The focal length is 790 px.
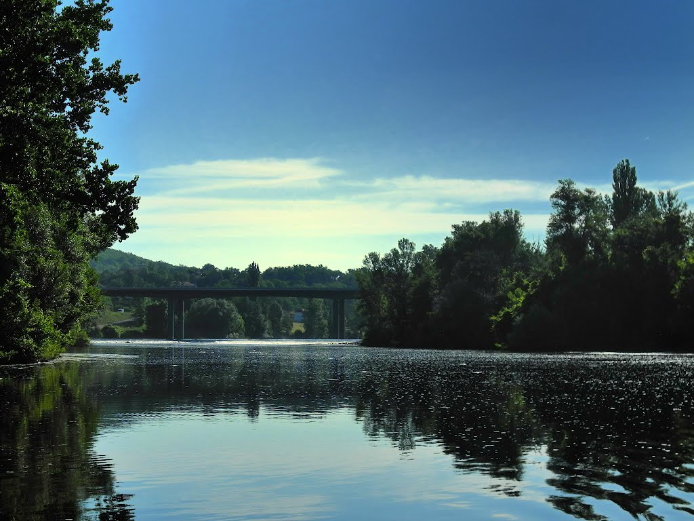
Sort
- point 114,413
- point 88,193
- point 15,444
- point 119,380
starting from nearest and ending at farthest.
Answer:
point 15,444 < point 114,413 < point 88,193 < point 119,380

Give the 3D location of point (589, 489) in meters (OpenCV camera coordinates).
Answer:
(4.96, 4.68, 16.09)

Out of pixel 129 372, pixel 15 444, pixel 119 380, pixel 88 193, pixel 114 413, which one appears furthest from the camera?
pixel 129 372

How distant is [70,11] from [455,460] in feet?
88.1

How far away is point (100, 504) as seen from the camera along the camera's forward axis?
14492mm

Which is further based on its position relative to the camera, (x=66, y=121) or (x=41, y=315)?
(x=41, y=315)

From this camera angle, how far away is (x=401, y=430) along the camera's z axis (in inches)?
1026

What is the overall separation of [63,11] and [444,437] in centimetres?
2520

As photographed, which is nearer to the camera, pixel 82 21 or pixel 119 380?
pixel 82 21

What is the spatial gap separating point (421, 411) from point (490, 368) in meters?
38.0

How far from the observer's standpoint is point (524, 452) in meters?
21.2

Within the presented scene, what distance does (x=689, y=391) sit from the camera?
42.4 meters

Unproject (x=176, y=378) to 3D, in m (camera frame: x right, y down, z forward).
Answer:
(-11.62, 8.02, 53.62)

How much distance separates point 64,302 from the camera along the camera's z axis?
74.2 metres

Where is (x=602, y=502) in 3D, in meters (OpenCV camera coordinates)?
(4.82, 4.56, 14.83)

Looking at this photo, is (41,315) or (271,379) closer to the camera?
(271,379)

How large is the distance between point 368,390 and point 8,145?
76.5 feet

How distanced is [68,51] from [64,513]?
2504cm

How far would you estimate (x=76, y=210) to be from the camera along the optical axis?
36250 mm

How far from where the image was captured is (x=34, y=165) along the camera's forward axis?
31875mm

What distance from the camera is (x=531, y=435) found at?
81.2 ft

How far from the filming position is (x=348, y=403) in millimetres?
35312

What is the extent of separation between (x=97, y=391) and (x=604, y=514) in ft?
103
